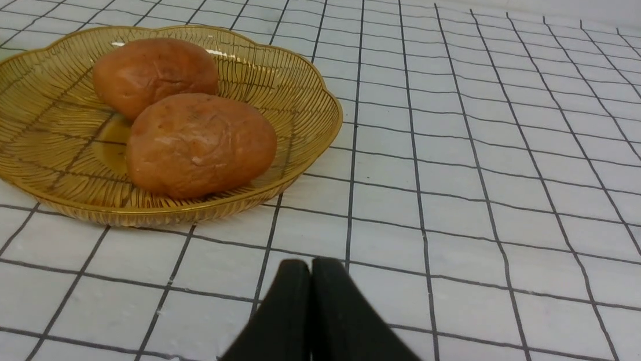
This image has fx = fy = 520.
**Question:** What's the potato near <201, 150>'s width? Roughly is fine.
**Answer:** Maybe 6 centimeters.

